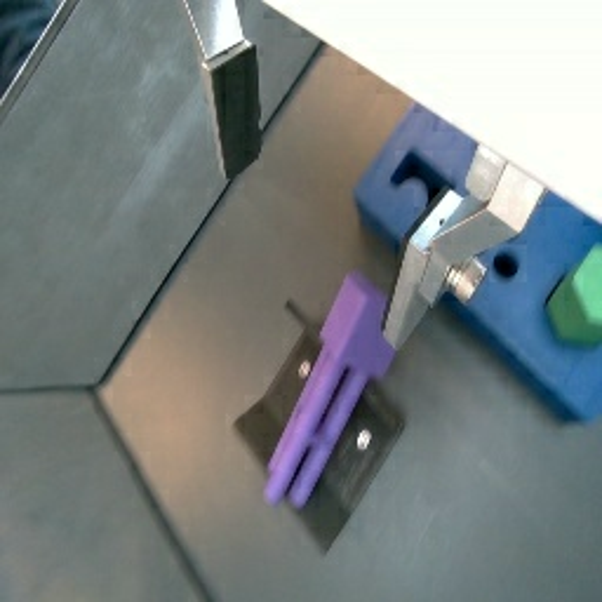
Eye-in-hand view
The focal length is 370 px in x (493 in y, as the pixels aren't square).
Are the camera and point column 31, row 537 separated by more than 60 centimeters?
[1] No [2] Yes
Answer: [1]
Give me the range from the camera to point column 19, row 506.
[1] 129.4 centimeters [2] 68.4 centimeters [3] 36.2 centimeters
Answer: [3]
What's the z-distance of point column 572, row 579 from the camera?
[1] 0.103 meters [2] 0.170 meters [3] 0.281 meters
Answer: [3]
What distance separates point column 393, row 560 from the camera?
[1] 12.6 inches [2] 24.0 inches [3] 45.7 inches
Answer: [1]
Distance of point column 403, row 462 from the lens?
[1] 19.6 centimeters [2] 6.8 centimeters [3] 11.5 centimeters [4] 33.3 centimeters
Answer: [4]
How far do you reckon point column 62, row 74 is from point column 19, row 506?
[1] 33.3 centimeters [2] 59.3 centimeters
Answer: [1]
